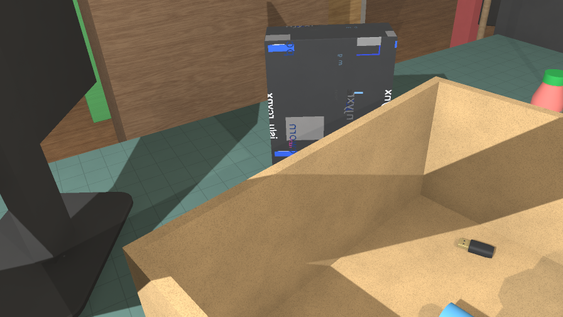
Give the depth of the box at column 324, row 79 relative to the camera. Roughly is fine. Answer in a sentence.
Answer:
Relative to the camera, the box at column 324, row 79 sits at a depth of 55 cm.
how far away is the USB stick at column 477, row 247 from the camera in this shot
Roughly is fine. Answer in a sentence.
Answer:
The USB stick at column 477, row 247 sits 50 cm from the camera.
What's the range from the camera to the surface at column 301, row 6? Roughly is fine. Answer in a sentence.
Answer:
Seen from the camera, the surface at column 301, row 6 lies at a depth of 155 cm.
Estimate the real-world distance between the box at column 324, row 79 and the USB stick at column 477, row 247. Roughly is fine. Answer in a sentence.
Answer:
The distance of the box at column 324, row 79 from the USB stick at column 477, row 247 is about 27 cm.
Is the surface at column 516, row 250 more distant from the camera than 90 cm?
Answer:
No
